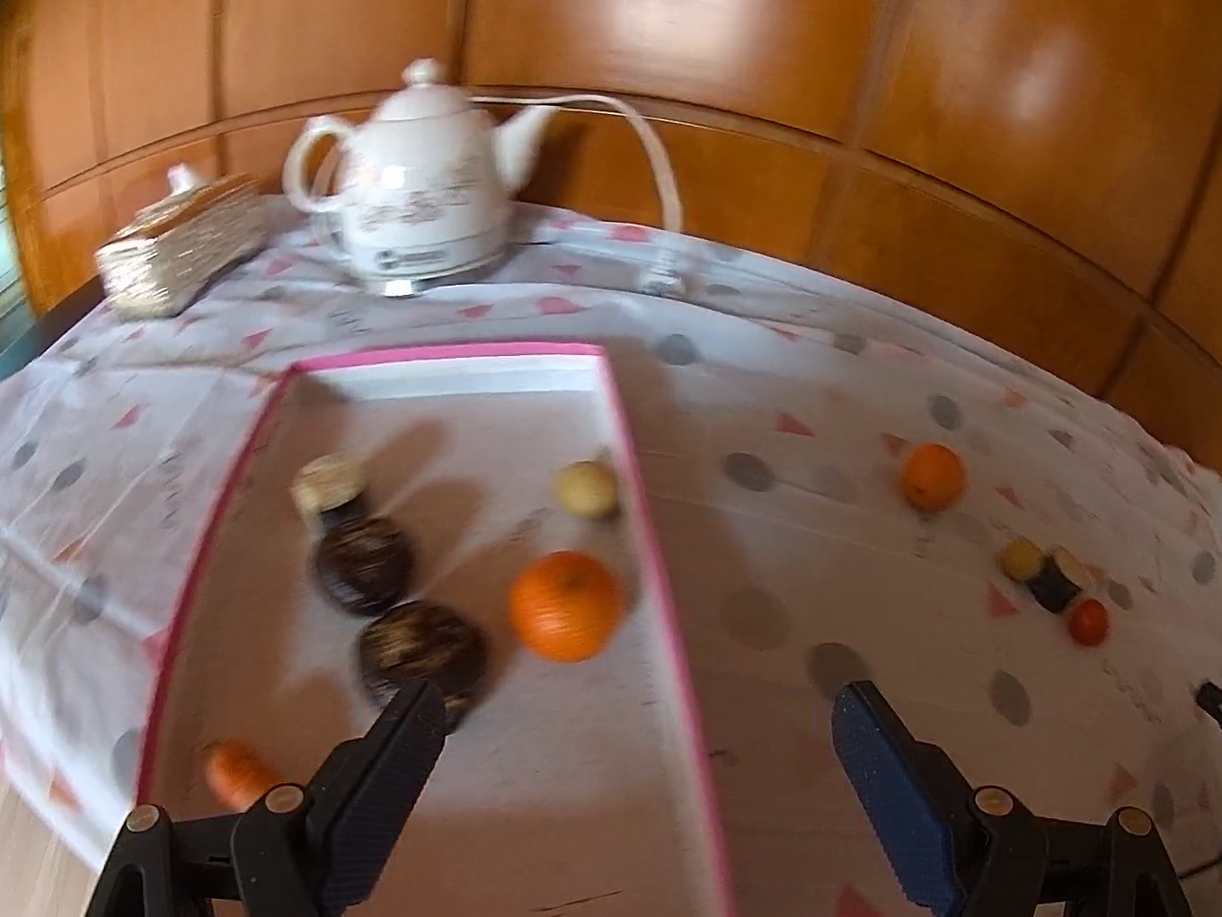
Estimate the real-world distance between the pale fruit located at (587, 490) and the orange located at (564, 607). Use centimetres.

About 7.1 centimetres.

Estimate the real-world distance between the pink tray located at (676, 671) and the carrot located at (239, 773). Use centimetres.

About 14.9 centimetres.

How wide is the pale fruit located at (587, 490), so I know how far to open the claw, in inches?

About 1.1 inches.

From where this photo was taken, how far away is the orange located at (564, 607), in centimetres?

About 17.8 centimetres.

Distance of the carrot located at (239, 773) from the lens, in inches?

About 5.1 inches.

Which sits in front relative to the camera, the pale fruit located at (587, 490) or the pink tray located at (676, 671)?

The pink tray.

